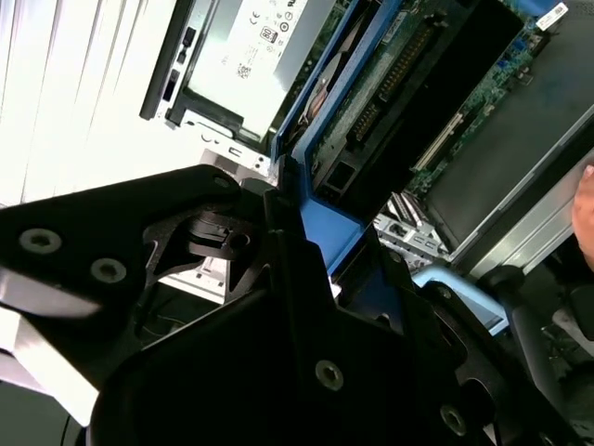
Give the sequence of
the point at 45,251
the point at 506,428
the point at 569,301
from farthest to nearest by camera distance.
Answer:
1. the point at 569,301
2. the point at 506,428
3. the point at 45,251

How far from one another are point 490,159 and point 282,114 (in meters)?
0.250

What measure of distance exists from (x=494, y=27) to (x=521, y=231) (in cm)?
56.6

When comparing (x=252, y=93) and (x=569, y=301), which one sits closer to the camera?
(x=252, y=93)

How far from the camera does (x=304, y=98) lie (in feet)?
0.720

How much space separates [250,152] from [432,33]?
0.221 metres

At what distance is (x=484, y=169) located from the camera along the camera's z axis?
1.351 feet

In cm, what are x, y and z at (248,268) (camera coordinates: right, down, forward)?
(-1.3, 1.3, 10.4)

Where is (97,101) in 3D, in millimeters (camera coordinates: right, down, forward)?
(-248, -149, 456)

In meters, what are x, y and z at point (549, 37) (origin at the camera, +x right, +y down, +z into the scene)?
(0.290, -0.210, 0.415)

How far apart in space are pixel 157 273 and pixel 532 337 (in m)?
0.645

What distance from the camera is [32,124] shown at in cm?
47.0

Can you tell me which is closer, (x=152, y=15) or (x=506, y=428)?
(x=506, y=428)

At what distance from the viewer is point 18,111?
461 mm

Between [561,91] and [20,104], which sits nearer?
[561,91]

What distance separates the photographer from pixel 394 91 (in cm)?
11.9

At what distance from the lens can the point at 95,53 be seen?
0.426 meters

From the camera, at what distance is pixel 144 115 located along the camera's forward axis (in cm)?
29.7

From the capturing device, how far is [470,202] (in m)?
0.407

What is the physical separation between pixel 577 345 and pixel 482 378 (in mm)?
2050

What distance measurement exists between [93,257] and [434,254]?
362mm

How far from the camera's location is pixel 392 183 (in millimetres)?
131

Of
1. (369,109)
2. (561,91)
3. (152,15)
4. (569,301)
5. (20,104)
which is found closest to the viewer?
(369,109)
